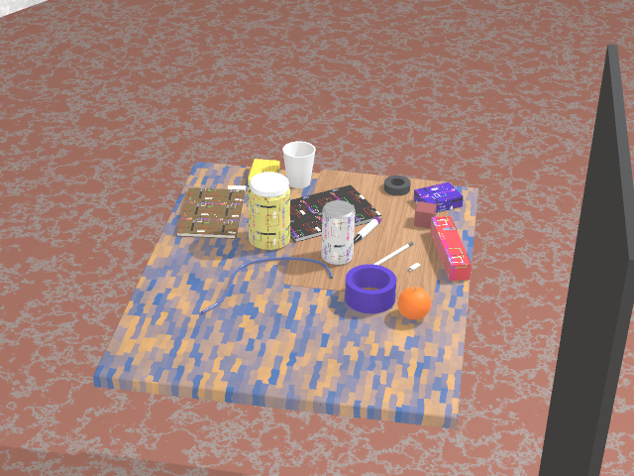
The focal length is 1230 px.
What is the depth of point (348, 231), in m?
2.50
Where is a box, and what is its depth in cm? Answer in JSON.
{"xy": [440, 196], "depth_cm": 271.7}
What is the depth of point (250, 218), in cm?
256.1
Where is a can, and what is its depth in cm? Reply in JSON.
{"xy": [338, 232], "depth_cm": 249.1}
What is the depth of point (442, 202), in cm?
270.7
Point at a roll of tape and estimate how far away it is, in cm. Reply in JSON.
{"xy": [396, 185], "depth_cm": 277.3}
